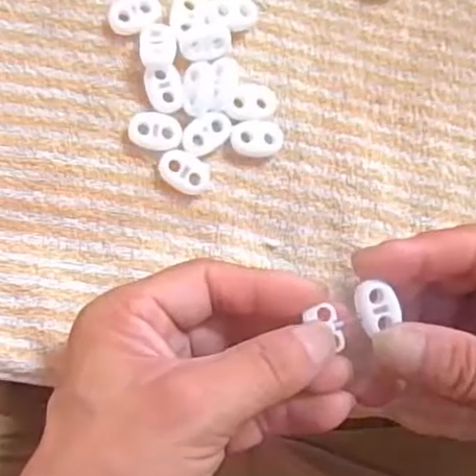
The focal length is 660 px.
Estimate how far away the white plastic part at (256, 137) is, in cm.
28.5
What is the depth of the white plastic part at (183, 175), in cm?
27.9
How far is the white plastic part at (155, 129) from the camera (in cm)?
27.6
